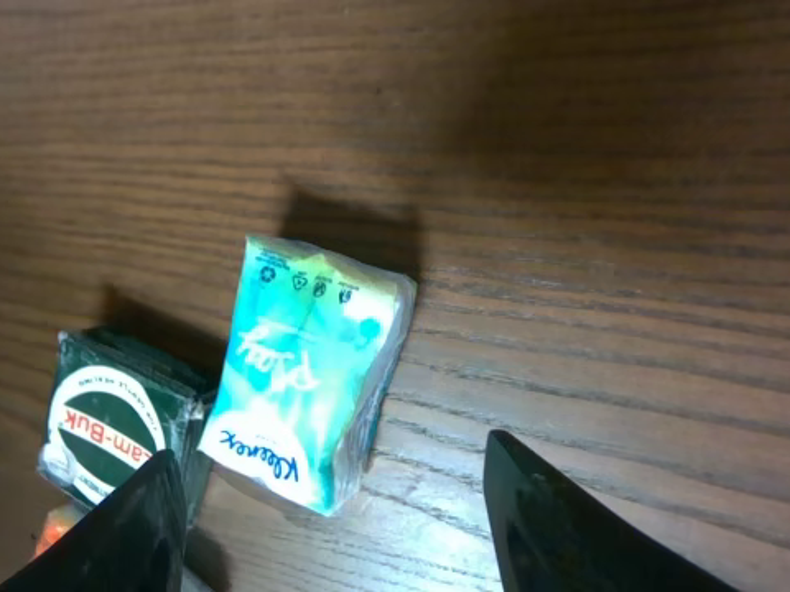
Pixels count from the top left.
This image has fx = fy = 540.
fingertip plane to the packet at pixel [321, 313] - 0.06 m.
